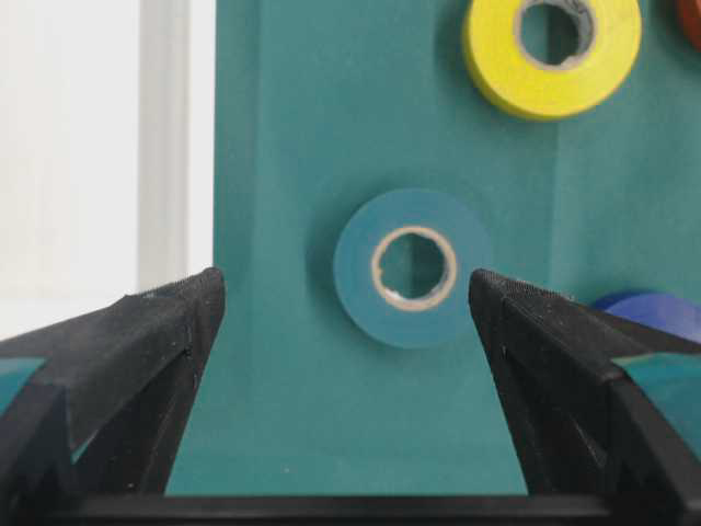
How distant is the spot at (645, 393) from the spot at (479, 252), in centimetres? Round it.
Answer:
My estimate is 23 centimetres.
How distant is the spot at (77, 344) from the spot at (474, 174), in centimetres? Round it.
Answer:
My estimate is 24 centimetres.
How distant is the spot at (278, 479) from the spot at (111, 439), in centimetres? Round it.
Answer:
My estimate is 21 centimetres.
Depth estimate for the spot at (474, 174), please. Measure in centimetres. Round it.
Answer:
About 32 centimetres from the camera.
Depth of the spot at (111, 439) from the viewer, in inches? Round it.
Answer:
The spot at (111, 439) sits about 5 inches away.
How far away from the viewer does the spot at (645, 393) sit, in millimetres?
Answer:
That's 92 millimetres.
